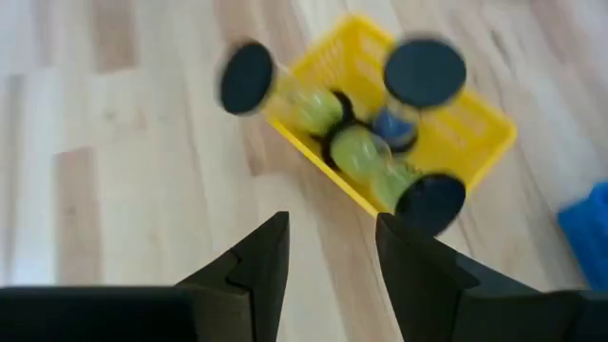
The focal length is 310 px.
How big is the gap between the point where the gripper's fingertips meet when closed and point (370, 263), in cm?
15.1

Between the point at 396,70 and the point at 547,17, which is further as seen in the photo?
the point at 547,17

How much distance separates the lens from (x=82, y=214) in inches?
10.53

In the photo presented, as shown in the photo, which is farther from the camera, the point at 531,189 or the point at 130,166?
the point at 130,166

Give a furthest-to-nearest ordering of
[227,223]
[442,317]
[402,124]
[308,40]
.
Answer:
[308,40]
[227,223]
[402,124]
[442,317]

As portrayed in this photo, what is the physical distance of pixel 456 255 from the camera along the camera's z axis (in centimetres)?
7.3

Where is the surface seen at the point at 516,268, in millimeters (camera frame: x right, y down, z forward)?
(164, 74, 237)

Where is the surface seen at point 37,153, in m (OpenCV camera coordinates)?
(-0.250, -0.019, 0.286)

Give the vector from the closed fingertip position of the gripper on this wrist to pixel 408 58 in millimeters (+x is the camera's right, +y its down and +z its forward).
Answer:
(49, -85, 68)

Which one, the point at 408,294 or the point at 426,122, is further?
the point at 426,122

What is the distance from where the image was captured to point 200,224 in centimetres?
26.0

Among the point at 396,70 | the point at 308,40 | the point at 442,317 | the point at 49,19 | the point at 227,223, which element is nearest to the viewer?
the point at 442,317

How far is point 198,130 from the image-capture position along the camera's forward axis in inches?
11.17

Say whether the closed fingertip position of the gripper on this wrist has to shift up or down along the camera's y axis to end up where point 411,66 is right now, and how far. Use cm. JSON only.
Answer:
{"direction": "up", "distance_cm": 7.9}

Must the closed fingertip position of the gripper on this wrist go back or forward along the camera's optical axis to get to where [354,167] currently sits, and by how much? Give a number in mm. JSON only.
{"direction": "forward", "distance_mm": 106}

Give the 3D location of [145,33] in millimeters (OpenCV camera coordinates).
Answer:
(-165, -145, 317)

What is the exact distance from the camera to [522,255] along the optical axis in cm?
24.0

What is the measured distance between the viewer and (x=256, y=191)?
0.265 m

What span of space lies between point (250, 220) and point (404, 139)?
0.143 m

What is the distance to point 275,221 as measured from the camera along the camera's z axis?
9.7 centimetres

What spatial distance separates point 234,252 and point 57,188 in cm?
28.7

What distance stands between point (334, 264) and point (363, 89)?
0.156 m

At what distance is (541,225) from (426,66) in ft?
0.568

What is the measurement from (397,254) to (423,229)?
9.1cm

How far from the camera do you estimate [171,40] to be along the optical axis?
31.3 cm

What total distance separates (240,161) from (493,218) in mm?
216

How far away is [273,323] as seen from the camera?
0.261 ft
